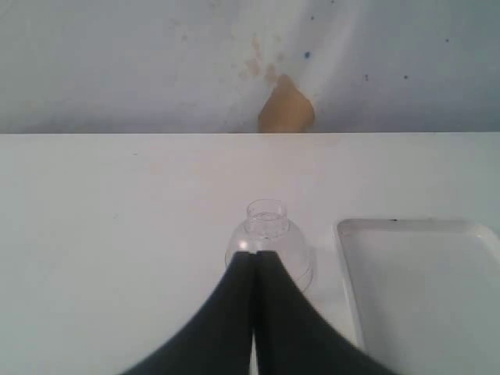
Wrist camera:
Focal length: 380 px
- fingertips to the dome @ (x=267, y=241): 24.7 cm
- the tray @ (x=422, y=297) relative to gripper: right by 16.1 cm / down by 16.7 cm / forward by 19.8 cm
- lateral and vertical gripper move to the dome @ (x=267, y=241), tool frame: right by 1.6 cm / down by 11.9 cm
